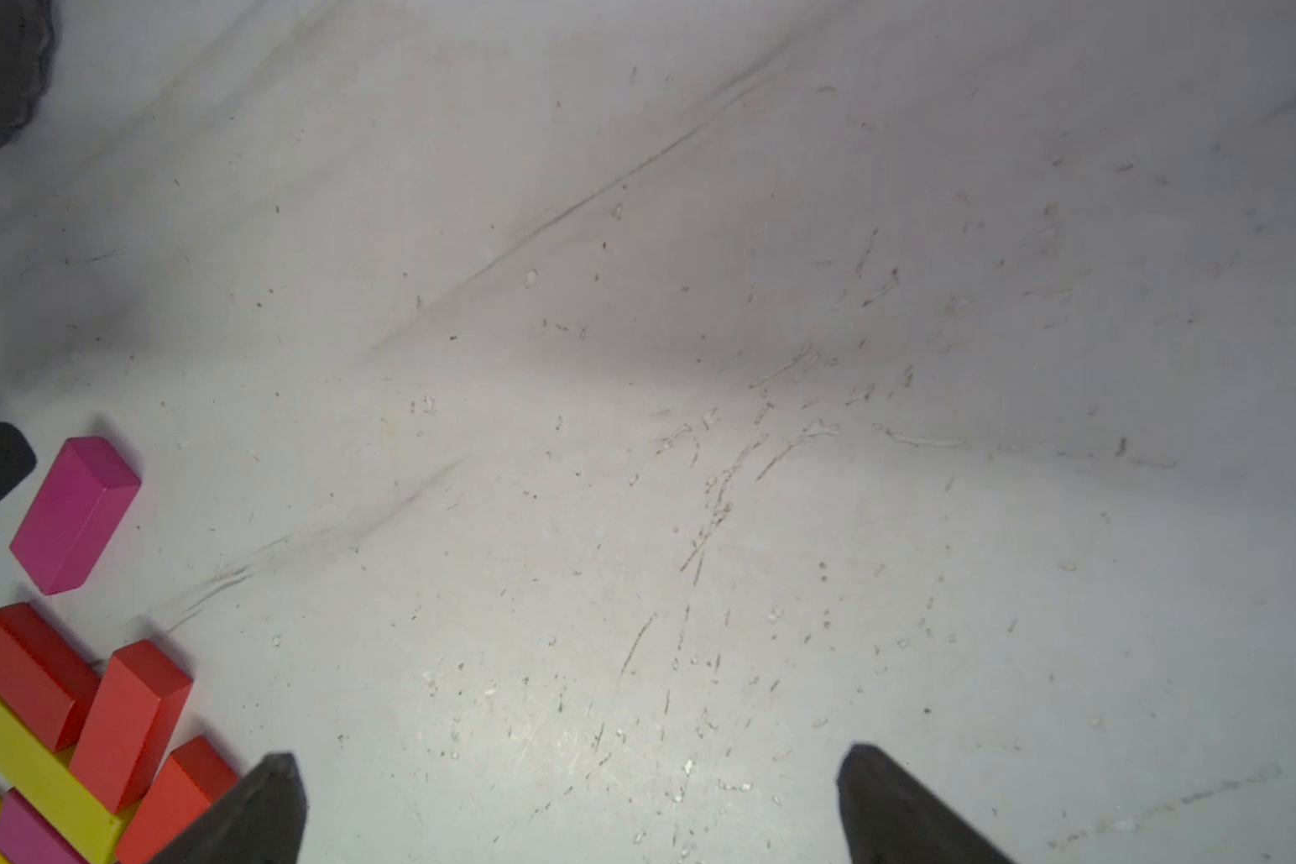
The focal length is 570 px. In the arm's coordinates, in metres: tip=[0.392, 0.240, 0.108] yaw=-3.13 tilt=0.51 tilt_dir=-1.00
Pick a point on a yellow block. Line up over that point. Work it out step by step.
Yellow block: at (35, 769)
Going straight down, the gripper lands at: (650, 619)
Offset right in the image ≈ -0.267 m
Offset up in the image ≈ -0.083 m
Image right, in the arm's axes = (cos(yaw), sin(yaw)) = (cos(-3.13), sin(-3.13)) = (-1.000, -0.012)
Image up, in the arm's axes = (-sin(yaw), cos(yaw)) = (0.012, -1.000)
Move = offset right × image right + offset up × image up = -0.267 × (-1.000, -0.012) + (-0.083) × (0.012, -1.000) = (0.266, 0.086) m
Target = tip + move = (0.392, 0.240) + (0.266, 0.086) = (0.658, 0.326) m
Distance to move = √(0.266² + 0.086²) = 0.280 m
Lined up to begin with (within 0.02 m)? 0.280 ≥ 0.02, so no
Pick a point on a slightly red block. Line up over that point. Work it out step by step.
Slightly red block: at (142, 695)
Going straight down, the gripper lands at: (650, 619)
Offset right in the image ≈ -0.201 m
Offset up in the image ≈ -0.044 m
Image right, in the arm's axes = (cos(yaw), sin(yaw)) = (cos(-3.13), sin(-3.13)) = (-1.000, -0.012)
Image up, in the arm's axes = (-sin(yaw), cos(yaw)) = (0.012, -1.000)
Move = offset right × image right + offset up × image up = -0.201 × (-1.000, -0.012) + (-0.044) × (0.012, -1.000) = (0.200, 0.046) m
Target = tip + move = (0.392, 0.240) + (0.200, 0.046) = (0.592, 0.286) m
Distance to move = √(0.200² + 0.046²) = 0.205 m
Lined up to begin with (within 0.02 m)? 0.205 ≥ 0.02, so no
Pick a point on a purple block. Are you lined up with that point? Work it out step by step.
Purple block: at (30, 842)
Going straight down, the gripper lands at: (650, 619)
Offset right in the image ≈ -0.272 m
Offset up in the image ≈ -0.116 m
Image right, in the arm's axes = (cos(yaw), sin(yaw)) = (cos(-3.13), sin(-3.13)) = (-1.000, -0.012)
Image up, in the arm's axes = (-sin(yaw), cos(yaw)) = (0.012, -1.000)
Move = offset right × image right + offset up × image up = -0.272 × (-1.000, -0.012) + (-0.116) × (0.012, -1.000) = (0.271, 0.119) m
Target = tip + move = (0.392, 0.240) + (0.271, 0.119) = (0.663, 0.359) m
Distance to move = √(0.271² + 0.119²) = 0.296 m
Lined up (within 0.02 m)? 0.296 ≥ 0.02, so no
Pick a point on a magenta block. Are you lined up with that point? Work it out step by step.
Magenta block: at (91, 485)
Going straight down, the gripper lands at: (650, 619)
Offset right in the image ≈ -0.223 m
Offset up in the image ≈ 0.035 m
Image right, in the arm's axes = (cos(yaw), sin(yaw)) = (cos(-3.13), sin(-3.13)) = (-1.000, -0.012)
Image up, in the arm's axes = (-sin(yaw), cos(yaw)) = (0.012, -1.000)
Move = offset right × image right + offset up × image up = -0.223 × (-1.000, -0.012) + 0.035 × (0.012, -1.000) = (0.223, -0.032) m
Target = tip + move = (0.392, 0.240) + (0.223, -0.032) = (0.615, 0.208) m
Distance to move = √(0.223² + (-0.032)²) = 0.225 m
Lined up (within 0.02 m)? 0.225 ≥ 0.02, so no
